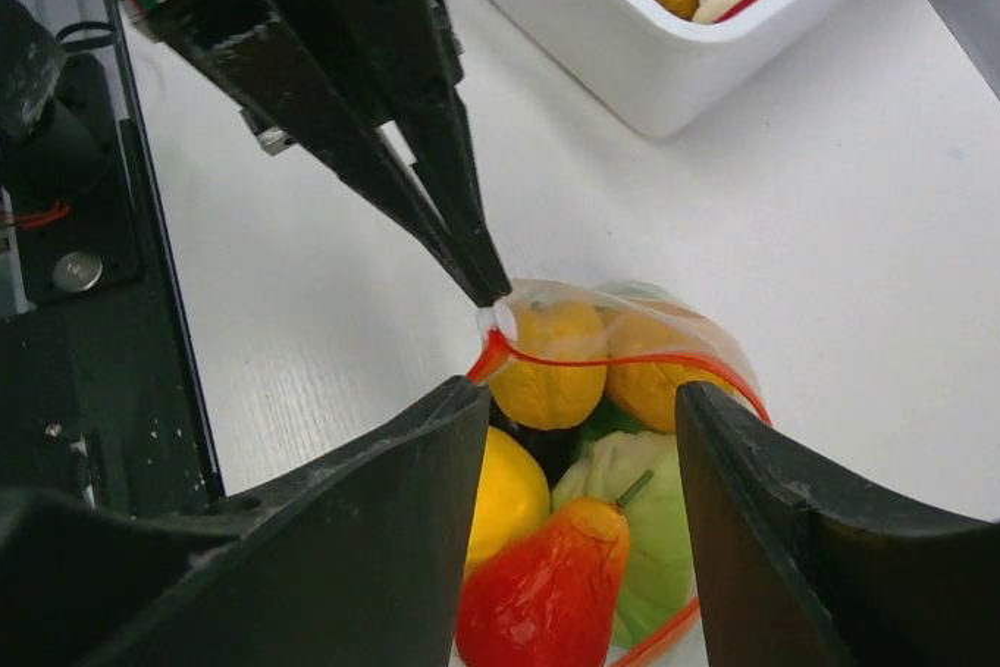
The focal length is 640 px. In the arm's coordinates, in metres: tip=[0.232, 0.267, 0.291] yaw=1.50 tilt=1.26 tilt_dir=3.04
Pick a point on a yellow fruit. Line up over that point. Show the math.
Yellow fruit: pixel (514, 497)
Going straight down, the gripper lands at: (548, 474)
Error right in the picture ≈ -0.015 m
Error up in the picture ≈ -0.012 m
Picture right, in the arm's axes = (cos(yaw), sin(yaw)) = (cos(1.50), sin(1.50)) = (0.071, 0.997)
Picture up, in the arm's axes = (-sin(yaw), cos(yaw)) = (-0.997, 0.071)
Move = error right × picture right + error up × picture up = -0.015 × (0.071, 0.997) + (-0.012) × (-0.997, 0.071) = (0.011, -0.016) m
Goal = tip + move = (0.232, 0.267) + (0.011, -0.016) = (0.243, 0.251) m
Length of the move = √(0.011² + (-0.016)²) = 0.019 m
Lined up before moving (within 0.02 m)? 0.019 < 0.02, so yes
